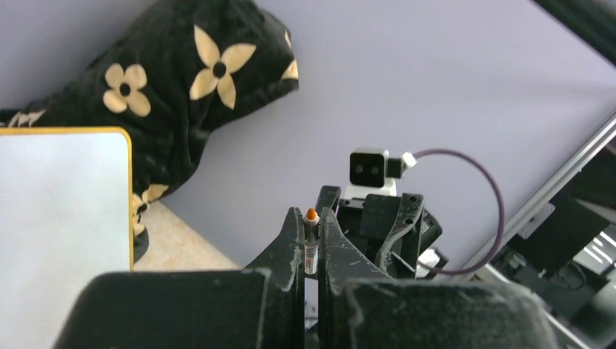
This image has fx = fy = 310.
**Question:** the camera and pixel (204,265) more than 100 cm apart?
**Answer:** no

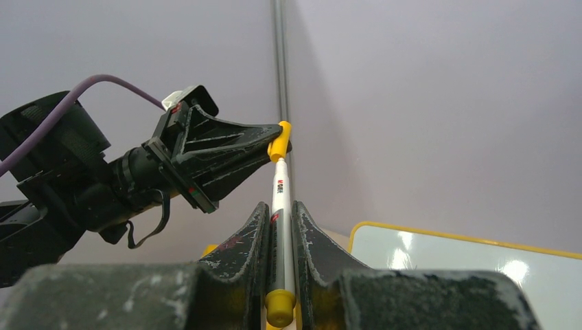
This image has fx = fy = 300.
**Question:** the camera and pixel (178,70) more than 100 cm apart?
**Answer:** no

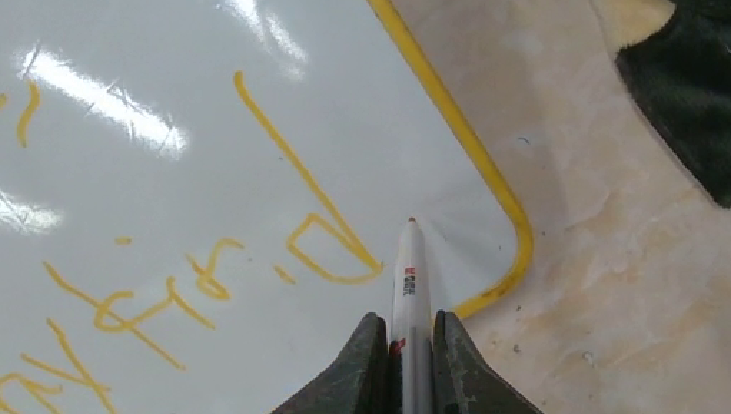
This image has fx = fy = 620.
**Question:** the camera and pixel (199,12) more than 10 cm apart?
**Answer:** yes

